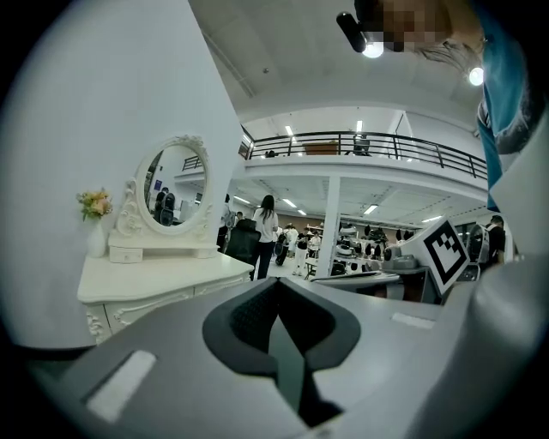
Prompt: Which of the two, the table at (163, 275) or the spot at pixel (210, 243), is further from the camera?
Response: the spot at pixel (210, 243)

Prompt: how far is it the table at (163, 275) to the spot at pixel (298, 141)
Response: roughly 3670 millimetres

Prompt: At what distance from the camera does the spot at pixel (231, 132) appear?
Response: roughly 1056 millimetres

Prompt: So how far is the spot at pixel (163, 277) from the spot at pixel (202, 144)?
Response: roughly 875 millimetres

